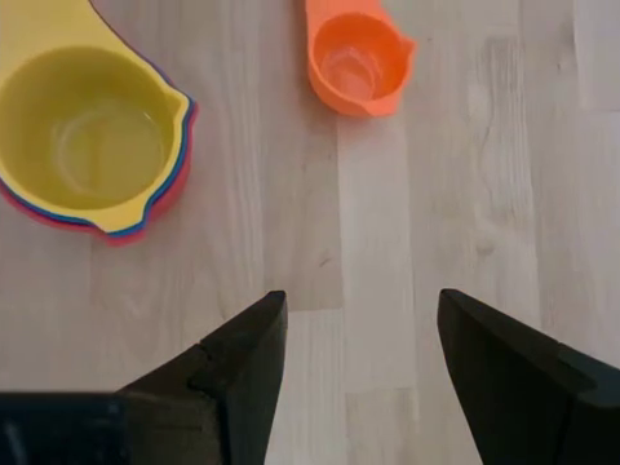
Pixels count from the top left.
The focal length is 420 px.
With x increasing rightward in the image, would sorting the list [the yellow cup seen at (84, 116), the orange cup seen at (361, 52)] by ascending x leave it unchanged?
(A) no
(B) yes
(B)
When the yellow cup seen at (84, 116) is pulled away from the orange cup seen at (361, 52), which side of the yellow cup seen at (84, 116) goes last, right or left?
(A) left
(B) right
(B)
